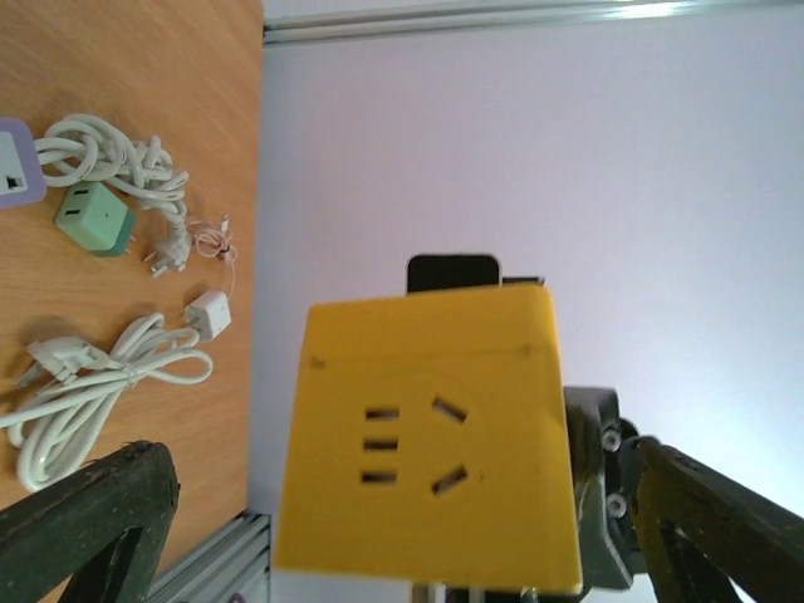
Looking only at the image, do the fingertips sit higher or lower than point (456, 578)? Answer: higher
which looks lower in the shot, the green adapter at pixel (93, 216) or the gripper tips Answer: the gripper tips
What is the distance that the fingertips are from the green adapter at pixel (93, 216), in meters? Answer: 0.345
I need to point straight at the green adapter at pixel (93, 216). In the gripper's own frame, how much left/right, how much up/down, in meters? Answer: left: 0.221; down: 0.027
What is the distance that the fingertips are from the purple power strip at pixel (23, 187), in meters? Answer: 0.309
